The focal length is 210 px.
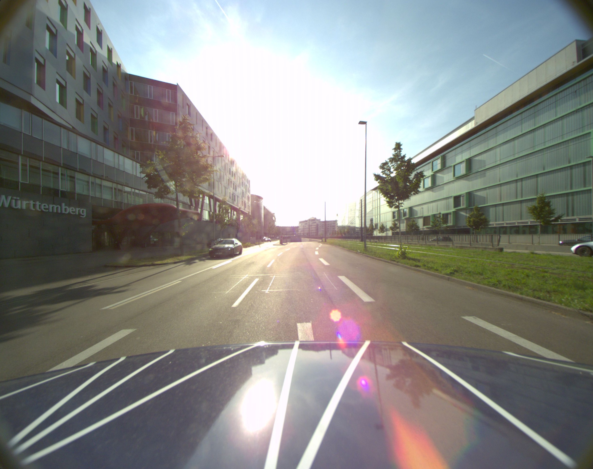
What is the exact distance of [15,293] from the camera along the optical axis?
665cm

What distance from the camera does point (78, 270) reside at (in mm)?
11272

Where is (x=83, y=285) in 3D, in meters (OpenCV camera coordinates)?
(-7.89, 1.81, 7.69)

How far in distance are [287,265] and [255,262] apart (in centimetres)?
265

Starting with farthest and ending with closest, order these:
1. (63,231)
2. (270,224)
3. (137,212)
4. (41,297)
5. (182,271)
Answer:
(270,224) → (137,212) → (63,231) → (182,271) → (41,297)

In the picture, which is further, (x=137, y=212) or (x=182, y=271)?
(x=137, y=212)

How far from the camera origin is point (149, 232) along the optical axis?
2904 centimetres

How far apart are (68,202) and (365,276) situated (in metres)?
25.5

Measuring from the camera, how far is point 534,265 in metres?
9.78

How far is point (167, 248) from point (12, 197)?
14329 millimetres

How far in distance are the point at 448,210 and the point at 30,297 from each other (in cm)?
6365

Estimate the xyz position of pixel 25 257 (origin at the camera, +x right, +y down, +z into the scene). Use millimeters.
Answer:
(-20081, 1510, 15368)

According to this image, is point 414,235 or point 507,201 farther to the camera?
point 507,201

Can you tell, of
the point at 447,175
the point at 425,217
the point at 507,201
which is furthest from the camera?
the point at 425,217

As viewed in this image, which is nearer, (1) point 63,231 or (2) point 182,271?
(2) point 182,271

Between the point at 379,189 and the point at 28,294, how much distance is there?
1480cm

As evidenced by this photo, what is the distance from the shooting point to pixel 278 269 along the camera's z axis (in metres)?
10.3

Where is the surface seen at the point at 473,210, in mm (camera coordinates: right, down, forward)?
(37041, -5517, 43871)

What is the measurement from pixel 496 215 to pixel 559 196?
929 centimetres

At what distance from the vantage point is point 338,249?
23079 millimetres

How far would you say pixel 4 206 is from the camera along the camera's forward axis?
14.2 metres

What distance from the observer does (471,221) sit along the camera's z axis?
37486 mm

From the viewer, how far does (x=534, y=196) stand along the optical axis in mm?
32512
